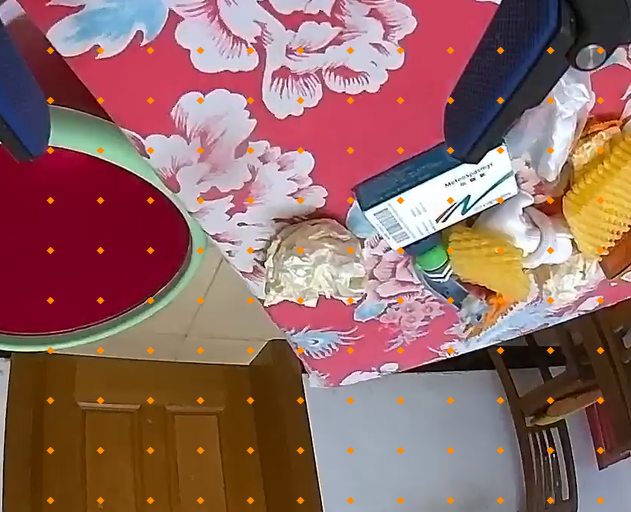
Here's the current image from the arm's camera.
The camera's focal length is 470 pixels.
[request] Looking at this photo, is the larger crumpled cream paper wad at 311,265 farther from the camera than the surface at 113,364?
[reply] No.
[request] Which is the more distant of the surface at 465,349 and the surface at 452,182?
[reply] The surface at 465,349.
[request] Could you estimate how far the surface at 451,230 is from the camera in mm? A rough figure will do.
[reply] 301 mm.
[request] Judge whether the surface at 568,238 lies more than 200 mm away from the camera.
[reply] Yes.
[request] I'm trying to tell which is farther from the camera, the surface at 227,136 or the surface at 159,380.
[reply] The surface at 159,380.
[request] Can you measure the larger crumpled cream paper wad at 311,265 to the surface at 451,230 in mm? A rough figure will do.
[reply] 106 mm.
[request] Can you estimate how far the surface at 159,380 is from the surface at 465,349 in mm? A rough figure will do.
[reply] 1326 mm.
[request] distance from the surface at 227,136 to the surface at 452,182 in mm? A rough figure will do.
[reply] 122 mm.
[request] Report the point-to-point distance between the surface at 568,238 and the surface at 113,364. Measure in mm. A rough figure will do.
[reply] 1576 mm.
